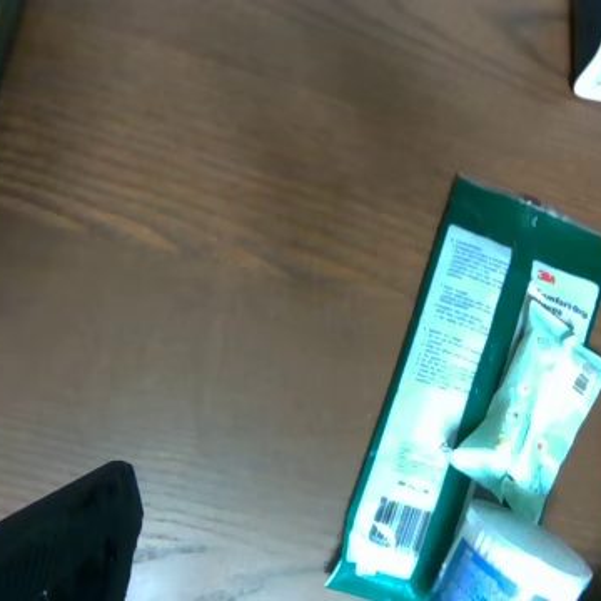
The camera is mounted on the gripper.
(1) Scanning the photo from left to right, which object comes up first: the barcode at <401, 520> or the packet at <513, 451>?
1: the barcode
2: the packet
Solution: 1
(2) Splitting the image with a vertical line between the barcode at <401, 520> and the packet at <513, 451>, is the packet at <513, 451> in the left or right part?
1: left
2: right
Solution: 2
